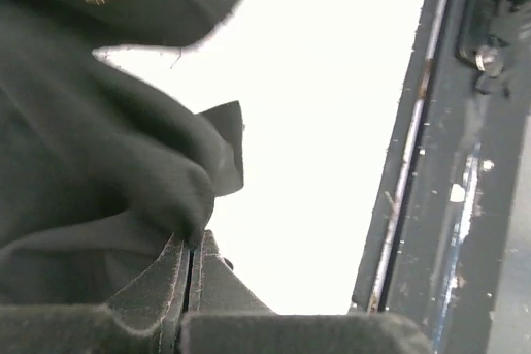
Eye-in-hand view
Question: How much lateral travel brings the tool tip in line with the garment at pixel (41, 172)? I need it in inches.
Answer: 3.7 inches to the left.

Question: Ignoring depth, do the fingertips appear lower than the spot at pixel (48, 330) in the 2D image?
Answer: No.

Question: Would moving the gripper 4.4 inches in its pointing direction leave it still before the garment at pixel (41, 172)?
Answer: no

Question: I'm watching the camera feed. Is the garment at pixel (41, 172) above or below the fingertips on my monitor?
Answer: Above.

